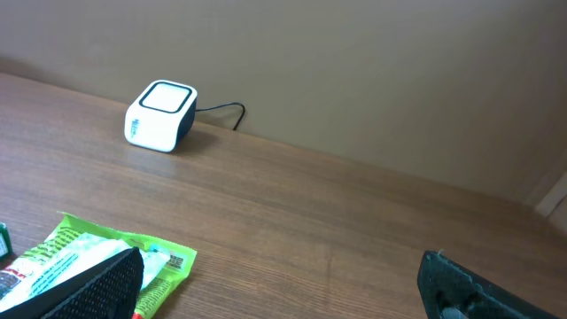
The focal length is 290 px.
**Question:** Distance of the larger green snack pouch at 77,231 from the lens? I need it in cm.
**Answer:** about 27.4 cm

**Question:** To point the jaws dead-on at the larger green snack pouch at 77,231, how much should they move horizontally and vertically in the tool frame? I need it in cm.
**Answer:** left: 19.6 cm / down: 10.7 cm

